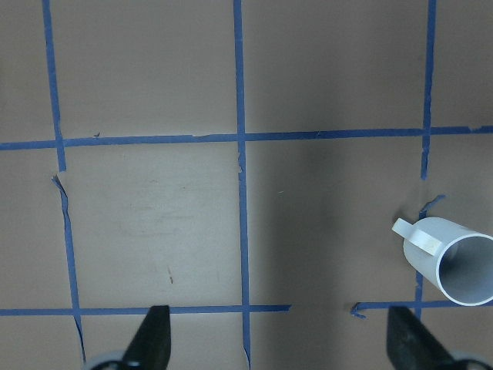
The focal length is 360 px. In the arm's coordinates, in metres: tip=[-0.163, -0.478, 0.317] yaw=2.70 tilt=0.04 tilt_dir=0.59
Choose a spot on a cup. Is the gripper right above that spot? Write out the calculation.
Cup: at (467, 258)
Where the gripper would land: (262, 196)
Error right in the image ≈ 0.261 m
Error up in the image ≈ -0.077 m
Image right, in the arm's axes = (cos(yaw), sin(yaw)) = (cos(2.70), sin(2.70)) = (-0.904, 0.427)
Image up, in the arm's axes = (-sin(yaw), cos(yaw)) = (-0.427, -0.904)
Move = error right × image right + error up × image up = 0.261 × (-0.904, 0.427) + (-0.077) × (-0.427, -0.904) = (-0.203, 0.181) m
Goal = tip + move = (-0.163, -0.478) + (-0.203, 0.181) = (-0.366, -0.297) m
Distance to move = √((-0.203)² + 0.181²) = 0.272 m
Lined up (within 0.02 m)? 0.272 ≥ 0.02, so no
